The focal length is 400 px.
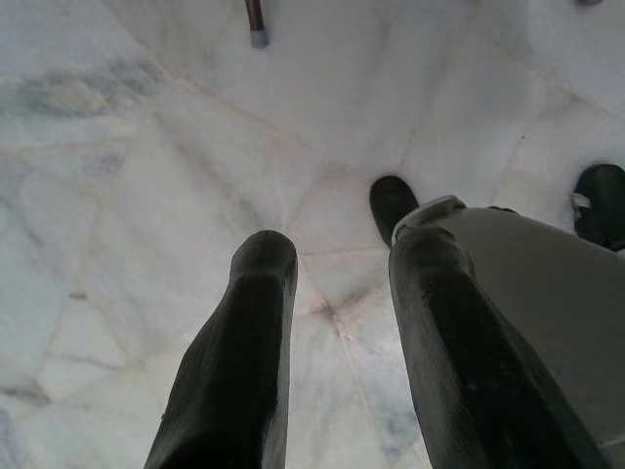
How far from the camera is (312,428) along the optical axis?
65.8 centimetres

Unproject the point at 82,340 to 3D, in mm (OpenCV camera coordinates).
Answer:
(-402, 183, 688)

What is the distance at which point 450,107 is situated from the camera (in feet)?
1.82

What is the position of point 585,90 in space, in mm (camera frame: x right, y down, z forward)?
(369, -197, 537)

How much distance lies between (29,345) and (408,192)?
70.3 centimetres

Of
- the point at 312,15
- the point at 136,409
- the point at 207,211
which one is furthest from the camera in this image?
the point at 136,409

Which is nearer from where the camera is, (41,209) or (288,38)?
(288,38)

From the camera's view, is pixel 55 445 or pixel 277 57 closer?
pixel 277 57

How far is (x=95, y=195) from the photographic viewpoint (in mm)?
638

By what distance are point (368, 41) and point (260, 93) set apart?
17.0 cm

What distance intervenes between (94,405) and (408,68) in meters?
0.77

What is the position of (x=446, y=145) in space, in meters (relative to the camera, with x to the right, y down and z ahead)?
(0.188, -0.128, 0.564)

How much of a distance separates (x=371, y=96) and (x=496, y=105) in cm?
17.4

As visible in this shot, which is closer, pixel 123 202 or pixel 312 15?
pixel 312 15

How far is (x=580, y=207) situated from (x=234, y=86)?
523 millimetres

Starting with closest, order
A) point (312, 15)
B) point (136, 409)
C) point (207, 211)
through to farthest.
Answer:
point (312, 15) < point (207, 211) < point (136, 409)

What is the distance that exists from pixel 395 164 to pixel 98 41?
0.48 metres

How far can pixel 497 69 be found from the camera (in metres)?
0.54

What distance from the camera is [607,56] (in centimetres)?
52.8

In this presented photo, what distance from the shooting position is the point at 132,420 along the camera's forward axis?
2.305ft

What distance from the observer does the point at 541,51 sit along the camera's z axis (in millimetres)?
535

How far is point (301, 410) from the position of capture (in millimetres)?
656

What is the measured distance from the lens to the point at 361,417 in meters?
0.64
